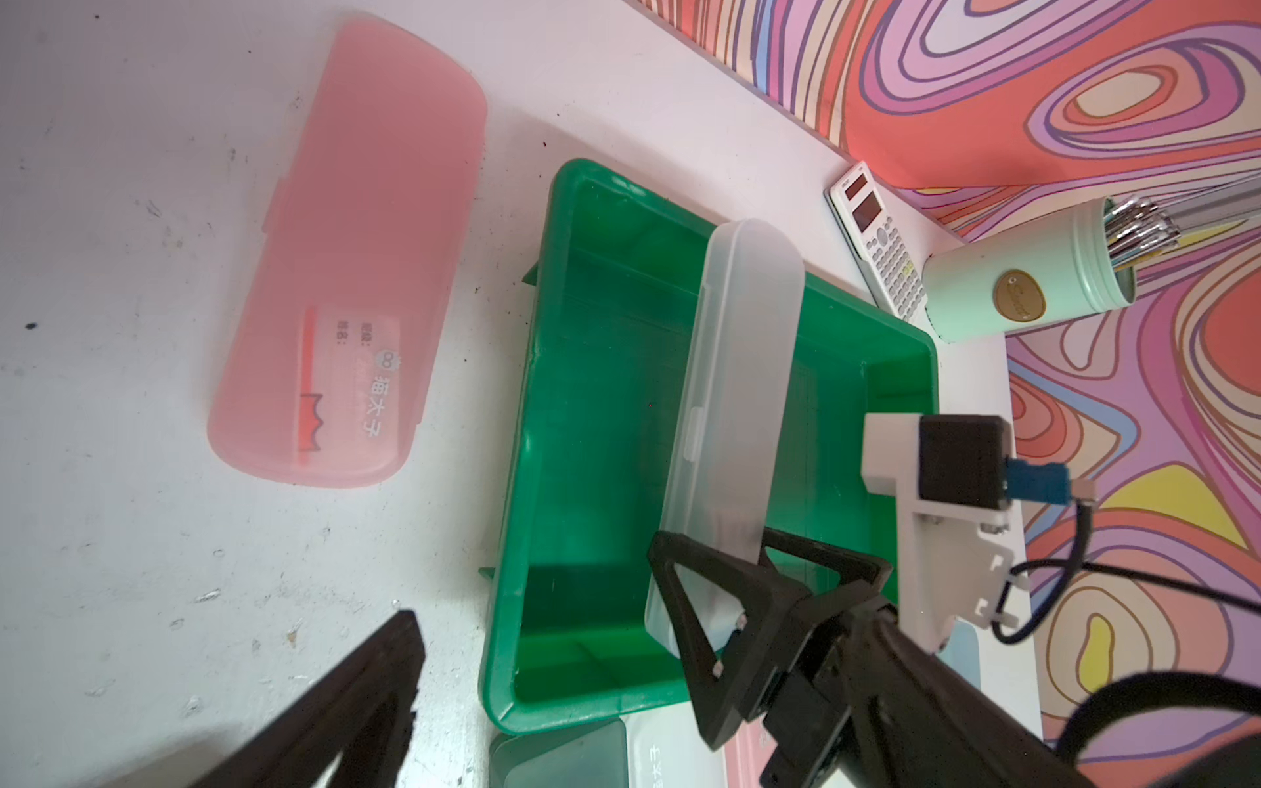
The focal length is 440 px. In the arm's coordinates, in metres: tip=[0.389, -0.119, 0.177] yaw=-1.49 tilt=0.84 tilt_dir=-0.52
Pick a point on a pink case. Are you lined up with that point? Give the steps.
Pink case: pixel (348, 260)
Spot straight below the gripper: (499, 564)
Offset right in the picture ≈ -0.065 m
Offset up in the picture ≈ 0.125 m
Picture right, in the arm's axes = (cos(yaw), sin(yaw)) = (cos(-1.49), sin(-1.49)) = (0.081, -0.997)
Picture up, in the arm's axes = (-sin(yaw), cos(yaw)) = (0.997, 0.081)
Move = offset right × picture right + offset up × picture up = -0.065 × (0.081, -0.997) + 0.125 × (0.997, 0.081) = (0.119, 0.075) m
Target = tip + move = (0.389, -0.119) + (0.119, 0.075) = (0.508, -0.044) m
Length of the move = √(0.119² + 0.075²) = 0.141 m
Lined up (within 0.02 m)? 0.141 ≥ 0.02, so no
